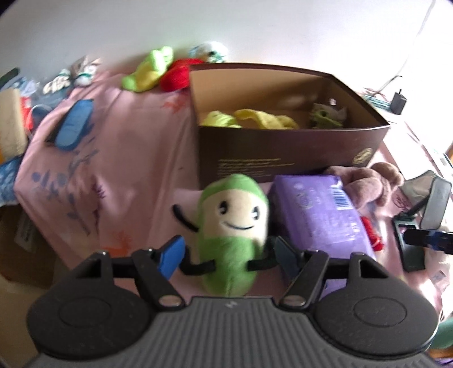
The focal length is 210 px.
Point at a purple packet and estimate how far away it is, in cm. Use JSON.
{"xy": [320, 215], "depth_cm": 21.0}
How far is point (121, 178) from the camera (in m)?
0.310
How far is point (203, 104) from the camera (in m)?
0.398
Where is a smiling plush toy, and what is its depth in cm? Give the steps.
Pixel: (232, 235)
Endpoints: (197, 230), (266, 241)
Size in pixels = √((266 - 197)² + (241 - 230)²) = 70 px
True size ≈ 6.7 cm
Depth = focal length × true size / size in pixels = 210 × 6.7 / 70 = 20.1 cm
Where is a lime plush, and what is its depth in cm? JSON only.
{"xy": [150, 71], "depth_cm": 44.5}
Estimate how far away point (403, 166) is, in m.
0.390
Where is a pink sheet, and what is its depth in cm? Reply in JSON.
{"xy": [136, 158], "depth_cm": 33.6}
